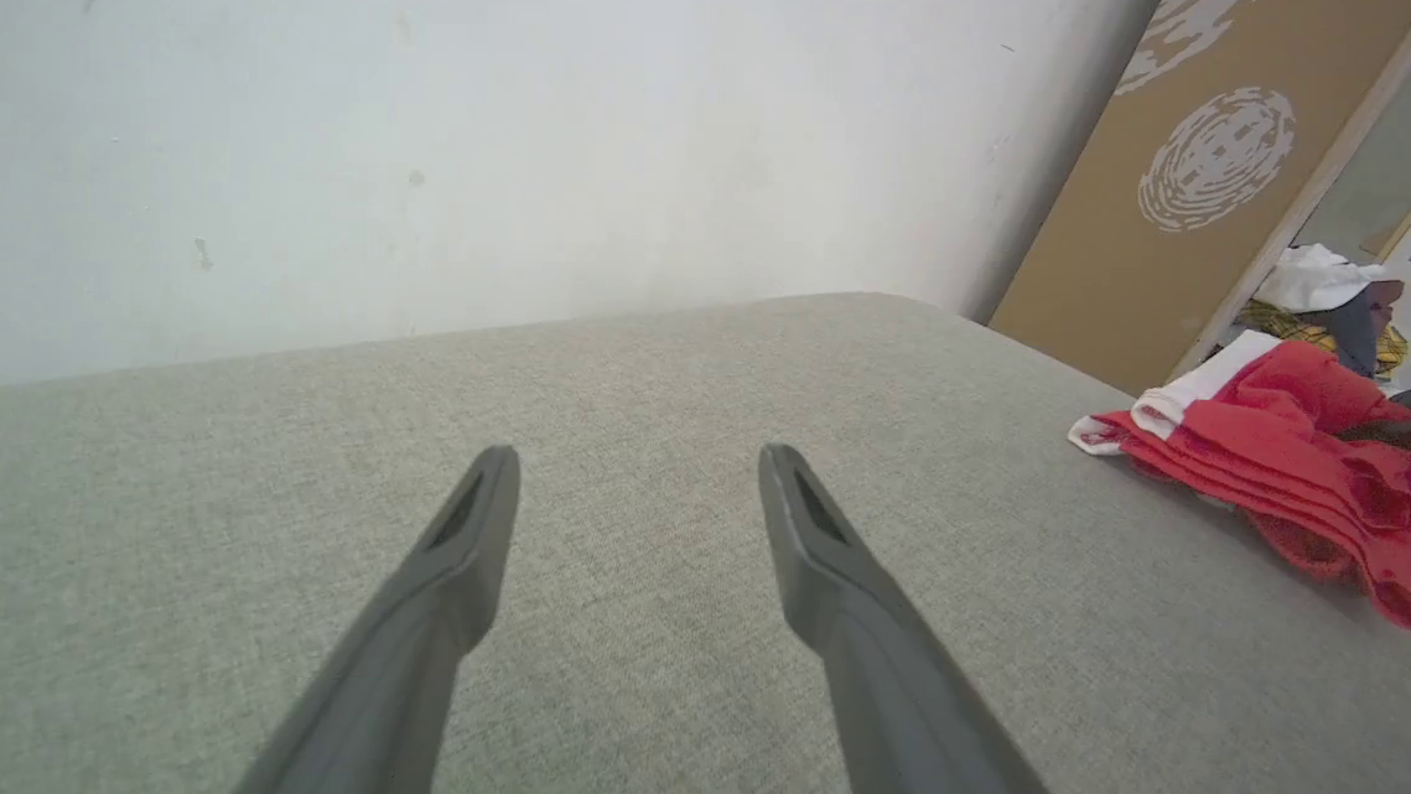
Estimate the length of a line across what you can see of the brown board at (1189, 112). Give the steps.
Actual size ≈ 25.3 cm
Edge pixels: (1126, 70), (1301, 187)
Size in the image = sqrt((1301 - 1126)^2 + (187 - 70)^2) = 211 px
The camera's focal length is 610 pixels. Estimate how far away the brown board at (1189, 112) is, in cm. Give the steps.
Depth = focal length * actual size / size in the image = 610 * 25.3 / 211 = 73.1 cm
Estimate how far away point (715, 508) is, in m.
0.214
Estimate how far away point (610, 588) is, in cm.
17.5
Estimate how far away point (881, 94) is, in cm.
60.6
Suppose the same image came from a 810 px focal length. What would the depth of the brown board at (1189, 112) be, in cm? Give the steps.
Depth = focal length * actual size / size in the image = 810 * 25.3 / 211 = 97.1 cm
